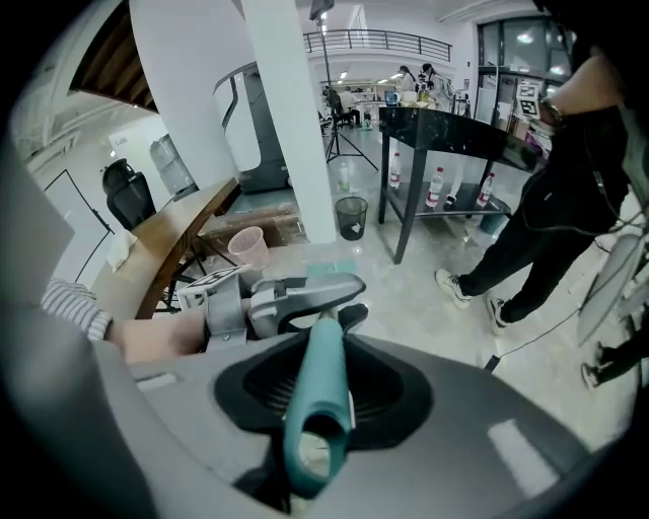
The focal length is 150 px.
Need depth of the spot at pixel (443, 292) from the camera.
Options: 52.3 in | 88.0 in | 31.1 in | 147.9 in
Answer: 31.1 in
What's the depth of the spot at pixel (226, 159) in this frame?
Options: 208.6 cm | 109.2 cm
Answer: 109.2 cm
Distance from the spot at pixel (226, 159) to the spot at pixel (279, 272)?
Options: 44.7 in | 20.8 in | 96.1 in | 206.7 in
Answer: 44.7 in
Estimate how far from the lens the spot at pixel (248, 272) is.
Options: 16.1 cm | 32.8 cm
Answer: 16.1 cm
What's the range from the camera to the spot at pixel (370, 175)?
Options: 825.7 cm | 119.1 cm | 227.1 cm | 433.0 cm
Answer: 119.1 cm
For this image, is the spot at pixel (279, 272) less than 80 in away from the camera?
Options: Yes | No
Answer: Yes
